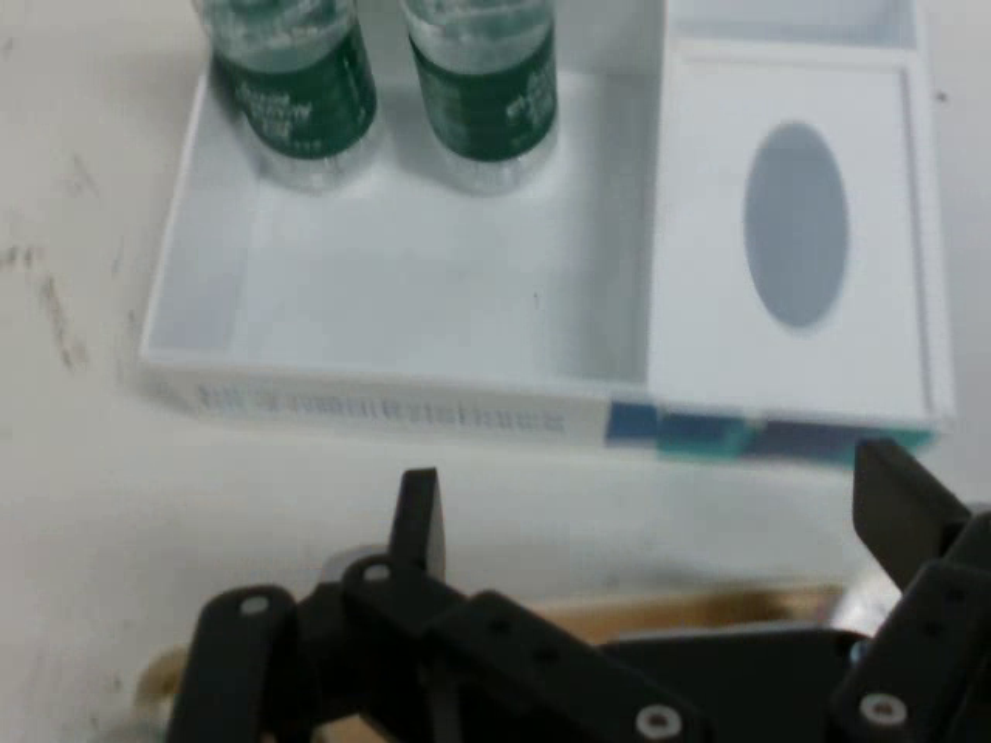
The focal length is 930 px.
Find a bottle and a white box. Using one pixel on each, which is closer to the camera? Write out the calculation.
Bottle: pixel (290, 54), depth: about 36.8 cm
White box: pixel (627, 301), depth: about 43.7 cm
Depths: 36.8 < 43.7
Closer: bottle
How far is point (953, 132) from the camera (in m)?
0.460
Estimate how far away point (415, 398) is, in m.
0.370
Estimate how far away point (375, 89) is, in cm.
44.4
